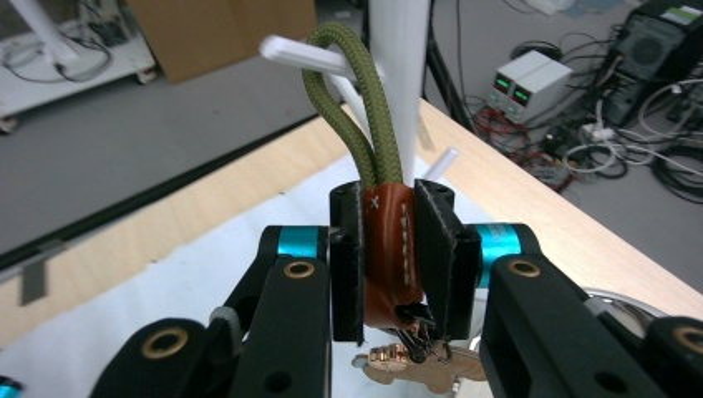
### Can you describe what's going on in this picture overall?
A black gripper with teal accents is holding a brown leather piece attached to a loop of green cord, with metal hardware dangling below it. The loop is at a white stand with rods sticking out, above a light wooden table partly covered in white. Behind the table is a grey floor with electronics, tangled cables and a cardboard box.

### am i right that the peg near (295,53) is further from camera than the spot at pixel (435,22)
No.

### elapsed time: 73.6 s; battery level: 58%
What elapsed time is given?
The elapsed time given is 73.6 s.

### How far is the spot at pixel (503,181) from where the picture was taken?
Seen from the camera, the spot at pixel (503,181) lies at a depth of 366 mm.

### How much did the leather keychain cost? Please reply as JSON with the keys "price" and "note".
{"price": null, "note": "The photo doesn't show what the keychain cost, so I can't tell."}

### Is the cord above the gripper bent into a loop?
Yes, the cord forms a loop above the gripper.

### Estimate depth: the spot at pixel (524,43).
The range from the camera to the spot at pixel (524,43) is 1631 mm.

